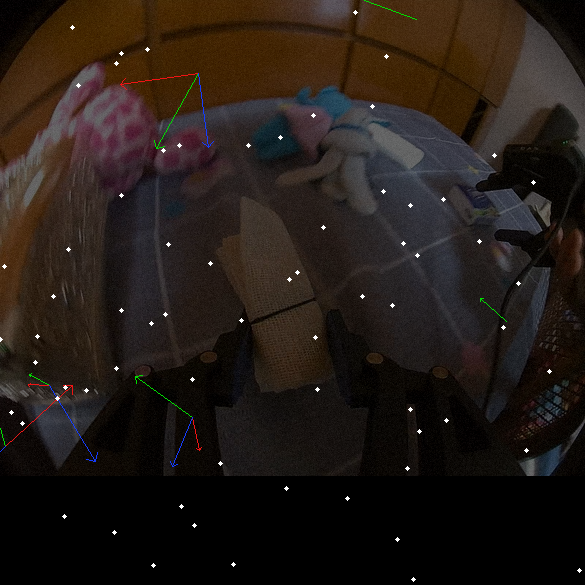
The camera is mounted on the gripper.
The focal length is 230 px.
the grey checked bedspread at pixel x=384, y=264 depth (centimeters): 16.7
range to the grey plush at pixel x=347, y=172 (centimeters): 19.7
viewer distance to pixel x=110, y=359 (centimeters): 10.0
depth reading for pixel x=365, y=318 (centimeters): 13.9
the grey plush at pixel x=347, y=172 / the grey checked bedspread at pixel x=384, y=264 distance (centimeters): 9.2
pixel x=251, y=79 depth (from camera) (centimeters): 32.1
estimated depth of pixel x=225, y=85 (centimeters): 31.2
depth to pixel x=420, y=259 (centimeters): 17.3
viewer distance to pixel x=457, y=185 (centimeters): 21.3
